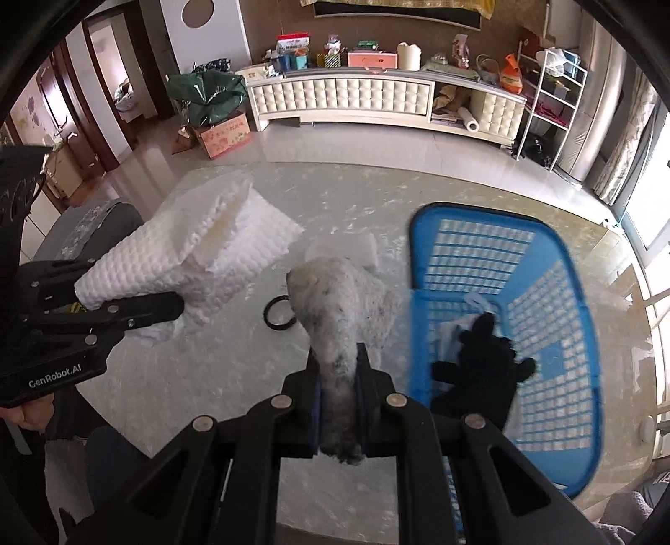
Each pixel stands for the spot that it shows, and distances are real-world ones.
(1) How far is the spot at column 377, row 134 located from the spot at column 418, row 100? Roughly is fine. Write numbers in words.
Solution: thirty-five centimetres
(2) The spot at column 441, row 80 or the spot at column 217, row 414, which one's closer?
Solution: the spot at column 217, row 414
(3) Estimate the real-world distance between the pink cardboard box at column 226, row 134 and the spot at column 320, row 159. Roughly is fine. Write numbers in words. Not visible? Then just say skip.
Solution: sixty-eight centimetres
